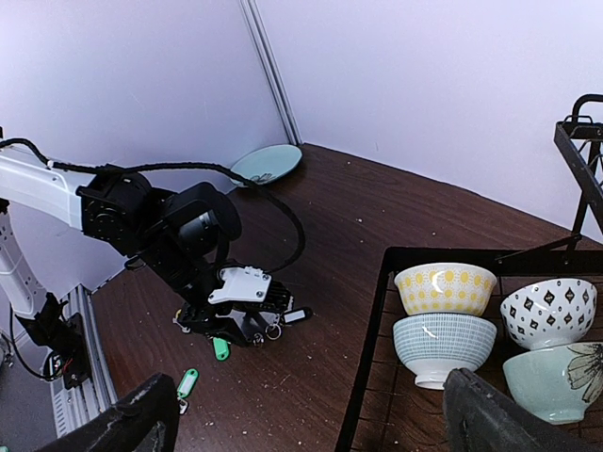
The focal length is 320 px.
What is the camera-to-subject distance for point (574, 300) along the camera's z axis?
224 millimetres

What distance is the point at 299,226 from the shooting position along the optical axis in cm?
58.1

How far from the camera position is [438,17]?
397 mm

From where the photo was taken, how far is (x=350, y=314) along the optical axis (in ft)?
1.416

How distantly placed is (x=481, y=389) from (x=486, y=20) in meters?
0.478

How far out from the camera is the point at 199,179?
0.800 m

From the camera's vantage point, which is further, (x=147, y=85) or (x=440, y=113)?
(x=147, y=85)

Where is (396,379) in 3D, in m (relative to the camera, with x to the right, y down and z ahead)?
(0.106, 0.183, 0.335)

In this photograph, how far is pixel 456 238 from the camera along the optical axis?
1.560 ft

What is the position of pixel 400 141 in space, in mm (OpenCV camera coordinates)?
(195, -168, 625)

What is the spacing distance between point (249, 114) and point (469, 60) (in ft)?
1.926

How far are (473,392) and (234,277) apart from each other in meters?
0.330

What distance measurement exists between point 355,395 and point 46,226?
0.735 metres

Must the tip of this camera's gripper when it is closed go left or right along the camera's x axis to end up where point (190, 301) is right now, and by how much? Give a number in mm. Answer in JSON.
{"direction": "left", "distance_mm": 145}

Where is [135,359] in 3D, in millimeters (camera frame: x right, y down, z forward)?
(-290, 231, 458)

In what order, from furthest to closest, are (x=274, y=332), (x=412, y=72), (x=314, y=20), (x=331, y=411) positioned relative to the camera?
1. (x=314, y=20)
2. (x=412, y=72)
3. (x=274, y=332)
4. (x=331, y=411)

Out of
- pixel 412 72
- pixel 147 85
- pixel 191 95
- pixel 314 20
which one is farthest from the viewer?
pixel 191 95

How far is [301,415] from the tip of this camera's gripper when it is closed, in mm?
300

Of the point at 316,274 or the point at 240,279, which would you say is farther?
the point at 316,274

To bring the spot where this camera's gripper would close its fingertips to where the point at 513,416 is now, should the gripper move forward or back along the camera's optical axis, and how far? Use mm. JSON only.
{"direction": "back", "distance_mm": 34}

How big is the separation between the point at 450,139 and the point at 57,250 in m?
0.895

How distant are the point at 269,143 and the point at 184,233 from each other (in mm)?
629

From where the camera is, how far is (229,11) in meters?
0.672

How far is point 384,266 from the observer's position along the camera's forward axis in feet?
1.312

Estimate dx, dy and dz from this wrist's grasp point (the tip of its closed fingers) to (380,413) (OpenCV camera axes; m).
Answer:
(0.082, 0.160, 0.219)

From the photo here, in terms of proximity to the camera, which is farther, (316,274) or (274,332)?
(316,274)

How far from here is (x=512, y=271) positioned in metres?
0.353
